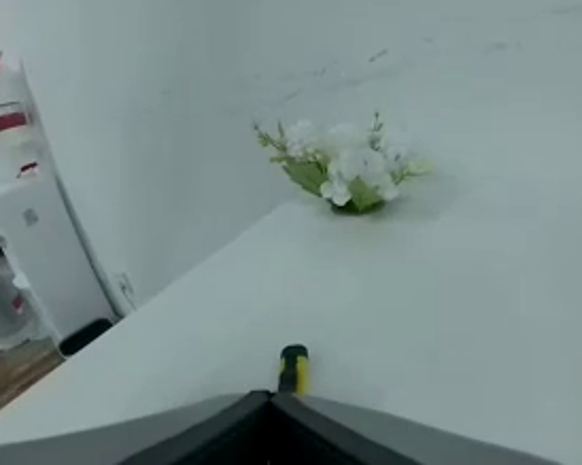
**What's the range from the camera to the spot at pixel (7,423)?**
It's 0.16 m away.

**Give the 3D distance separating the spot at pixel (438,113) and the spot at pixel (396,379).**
Just about 0.35 m.

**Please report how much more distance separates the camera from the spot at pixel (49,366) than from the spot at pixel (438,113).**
Depth difference is 0.78 m.

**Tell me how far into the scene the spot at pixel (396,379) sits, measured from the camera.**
The spot at pixel (396,379) sits about 0.17 m away.

